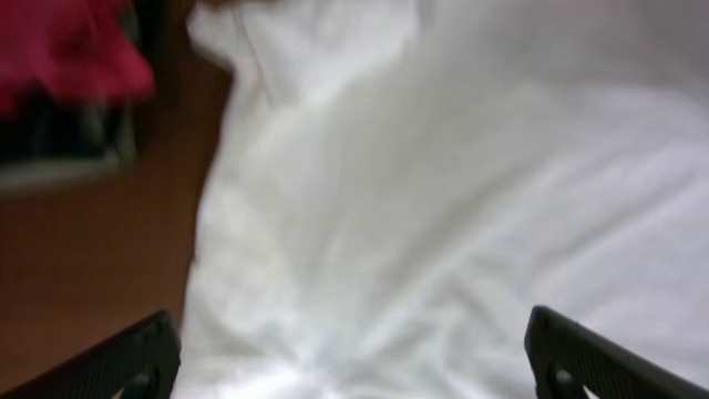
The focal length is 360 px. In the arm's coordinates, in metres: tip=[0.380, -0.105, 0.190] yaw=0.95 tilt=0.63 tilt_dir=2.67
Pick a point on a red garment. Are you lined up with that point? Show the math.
Red garment: pixel (70, 55)
Where the gripper would land if lowered vertically: (381, 282)
Gap right in the image ≈ -0.233 m
Gap up in the image ≈ 0.170 m
Image right, in the arm's axes = (cos(yaw), sin(yaw)) = (cos(0.95), sin(0.95)) = (0.582, 0.813)
Image up, in the arm's axes = (-sin(yaw), cos(yaw)) = (-0.813, 0.582)
Move = gap right × image right + gap up × image up = -0.233 × (0.582, 0.813) + 0.170 × (-0.813, 0.582) = (-0.274, -0.090) m
Goal = tip + move = (0.380, -0.105) + (-0.274, -0.090) = (0.106, -0.195) m
Length of the move = √((-0.274)² + (-0.090)²) = 0.288 m
Lined up (within 0.02 m)? 0.288 ≥ 0.02, so no
